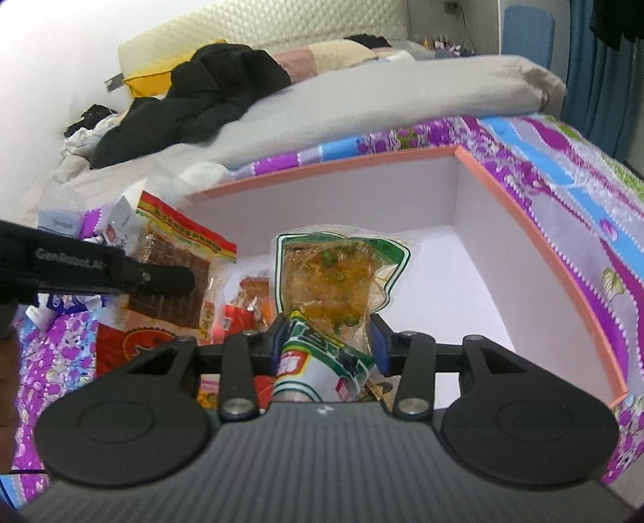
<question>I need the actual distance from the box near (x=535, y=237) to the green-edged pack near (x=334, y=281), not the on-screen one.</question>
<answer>16.5 centimeters</answer>
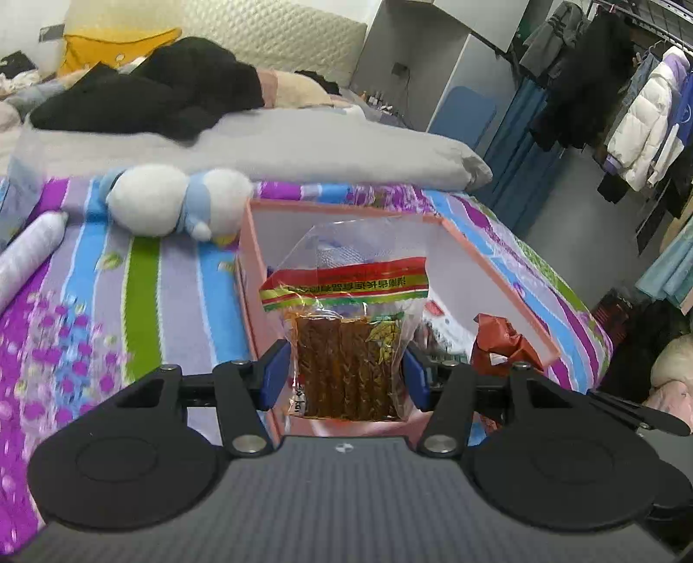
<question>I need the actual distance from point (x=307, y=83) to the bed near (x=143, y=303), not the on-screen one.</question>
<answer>107.8 centimeters</answer>
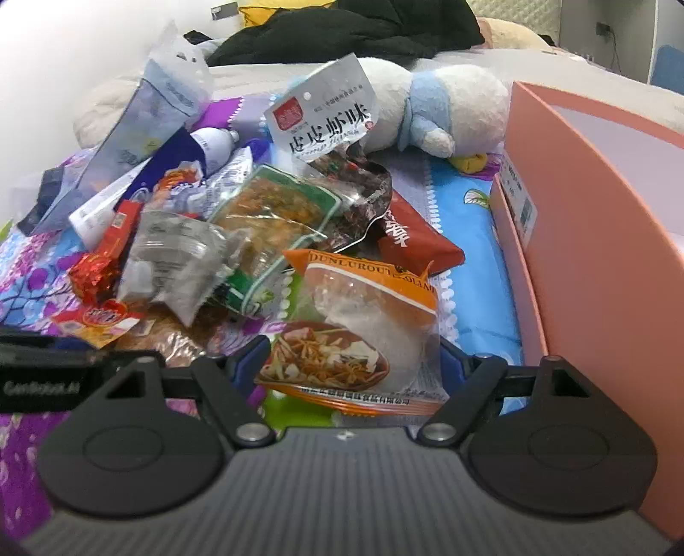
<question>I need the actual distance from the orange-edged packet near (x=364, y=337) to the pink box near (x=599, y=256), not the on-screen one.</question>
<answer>9.8 centimeters</answer>
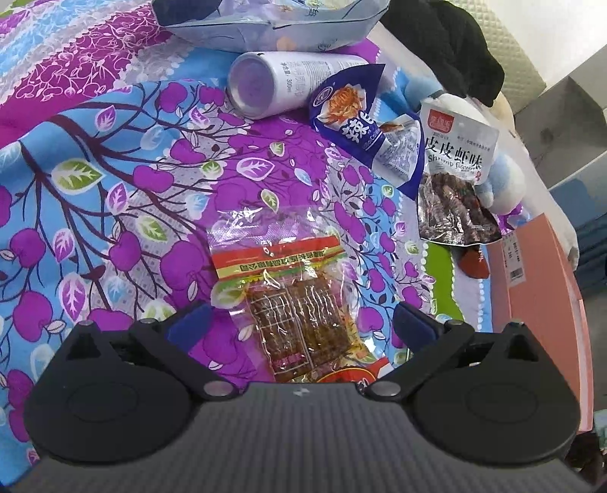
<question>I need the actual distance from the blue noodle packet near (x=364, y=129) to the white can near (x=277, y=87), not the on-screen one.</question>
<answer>10.5 centimeters</answer>
